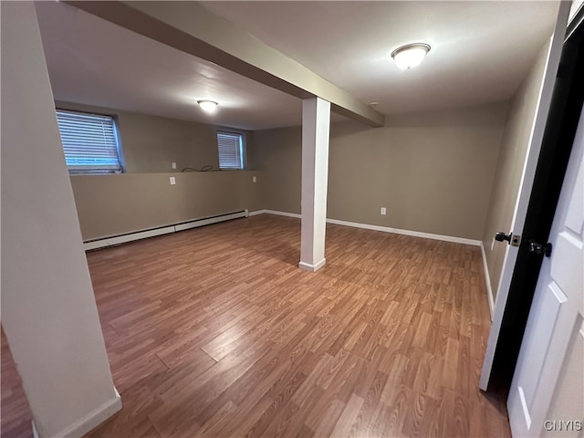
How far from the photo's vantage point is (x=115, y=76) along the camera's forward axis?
7.42ft

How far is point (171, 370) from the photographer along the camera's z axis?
1.47 m

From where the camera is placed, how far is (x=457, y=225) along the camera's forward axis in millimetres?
3773

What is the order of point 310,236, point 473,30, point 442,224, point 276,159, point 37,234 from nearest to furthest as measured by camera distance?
point 37,234, point 473,30, point 310,236, point 442,224, point 276,159

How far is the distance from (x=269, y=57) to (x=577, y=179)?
174 centimetres

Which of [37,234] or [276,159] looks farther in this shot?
[276,159]

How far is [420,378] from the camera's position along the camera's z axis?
4.63 ft

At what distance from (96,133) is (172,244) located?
207cm

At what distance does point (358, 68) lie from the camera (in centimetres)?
206

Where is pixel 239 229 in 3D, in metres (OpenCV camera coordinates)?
(-1.01, 0.20, 4.57)

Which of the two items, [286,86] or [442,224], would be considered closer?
[286,86]

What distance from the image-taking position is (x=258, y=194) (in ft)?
19.2

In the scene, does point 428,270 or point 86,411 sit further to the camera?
point 428,270

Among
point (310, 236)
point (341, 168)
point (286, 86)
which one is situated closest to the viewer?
point (286, 86)

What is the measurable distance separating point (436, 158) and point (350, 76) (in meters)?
2.36

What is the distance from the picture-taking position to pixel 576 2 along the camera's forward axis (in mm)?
1082

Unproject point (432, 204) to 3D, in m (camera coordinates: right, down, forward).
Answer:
(2.32, -0.23, 3.93)

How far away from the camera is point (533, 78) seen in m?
1.85

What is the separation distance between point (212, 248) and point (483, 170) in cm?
413

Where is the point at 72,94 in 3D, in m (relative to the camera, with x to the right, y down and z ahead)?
(-2.66, -1.51, 2.88)

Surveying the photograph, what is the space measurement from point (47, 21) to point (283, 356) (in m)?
2.45

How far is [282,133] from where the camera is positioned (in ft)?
17.9

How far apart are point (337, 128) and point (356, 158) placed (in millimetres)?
707
